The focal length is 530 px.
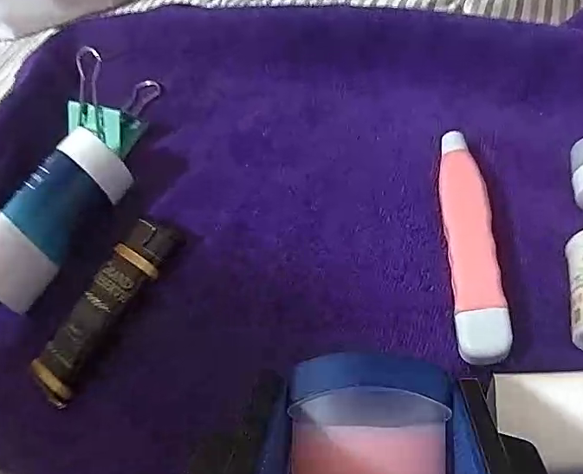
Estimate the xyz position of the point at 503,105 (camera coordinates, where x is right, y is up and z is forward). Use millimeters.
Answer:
(84, 54, 197)

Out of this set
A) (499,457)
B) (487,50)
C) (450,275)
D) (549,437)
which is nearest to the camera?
(499,457)

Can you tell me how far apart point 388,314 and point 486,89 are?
0.336 ft

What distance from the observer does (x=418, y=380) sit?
0.107m

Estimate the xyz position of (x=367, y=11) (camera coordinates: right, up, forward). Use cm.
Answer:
(3.0, 9.5, 20.9)

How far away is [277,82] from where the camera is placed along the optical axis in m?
0.237

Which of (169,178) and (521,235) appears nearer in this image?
(521,235)

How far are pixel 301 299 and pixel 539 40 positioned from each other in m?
0.135

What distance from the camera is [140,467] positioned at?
0.161m

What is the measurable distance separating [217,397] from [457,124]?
13.8 cm

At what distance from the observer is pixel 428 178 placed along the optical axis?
0.193m

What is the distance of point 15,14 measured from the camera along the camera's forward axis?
0.339 meters

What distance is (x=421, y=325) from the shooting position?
0.163 meters

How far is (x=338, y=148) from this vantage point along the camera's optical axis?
21.1 centimetres

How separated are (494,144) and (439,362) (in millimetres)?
91

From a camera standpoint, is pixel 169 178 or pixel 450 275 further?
pixel 169 178

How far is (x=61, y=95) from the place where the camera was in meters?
0.266
